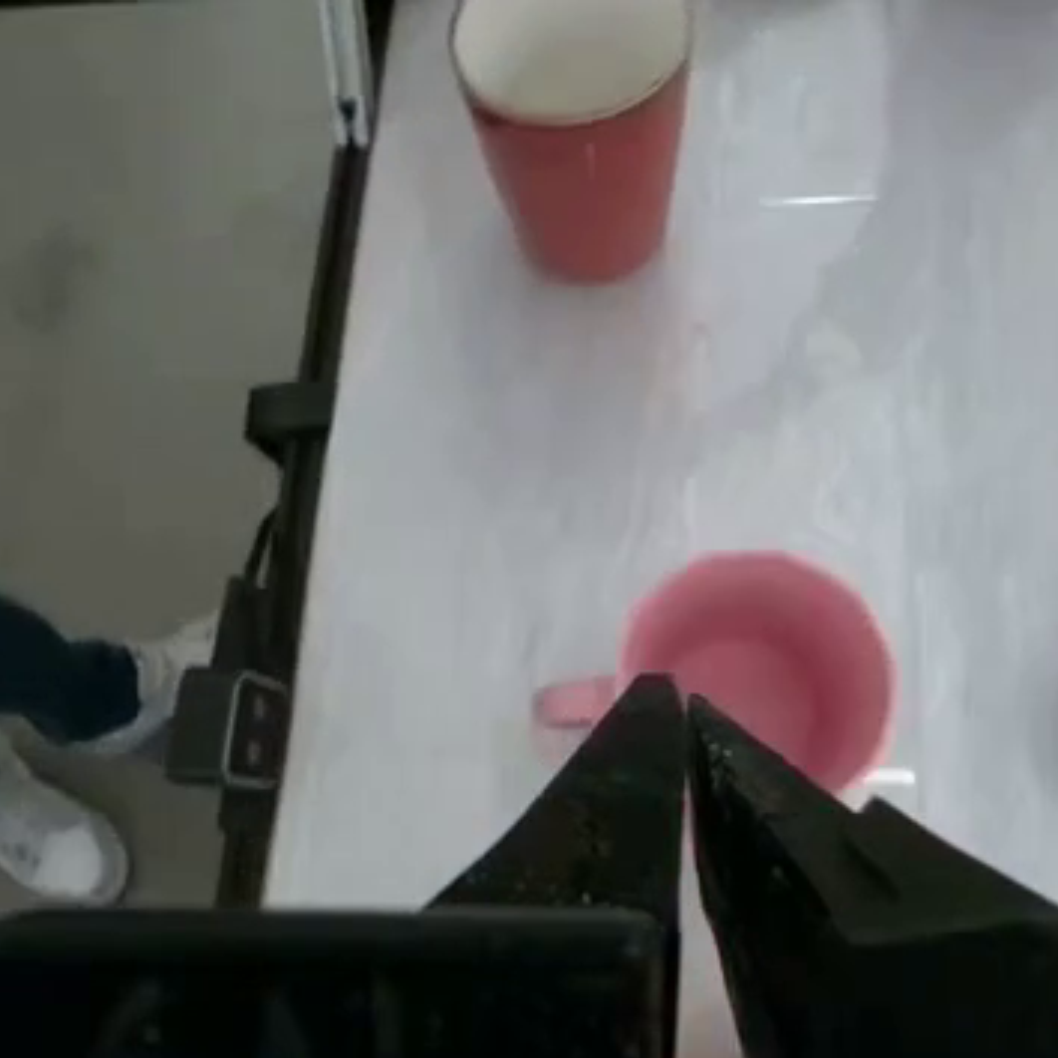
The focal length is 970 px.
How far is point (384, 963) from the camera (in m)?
0.036
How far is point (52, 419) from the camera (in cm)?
146.1
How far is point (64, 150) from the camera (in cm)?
163.6
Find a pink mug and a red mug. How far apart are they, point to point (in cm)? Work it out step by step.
Pink mug: pixel (751, 623), depth ≈ 37.0 cm
Red mug: pixel (572, 64), depth ≈ 36.4 cm
Gap in the image plane ≈ 22.2 cm
Depth gap = 37.0 − 36.4 = 0.6 cm
Distance = √(gap in the image plane² + depth gap²) = √(22.2² + 0.6²) = 22.2 cm
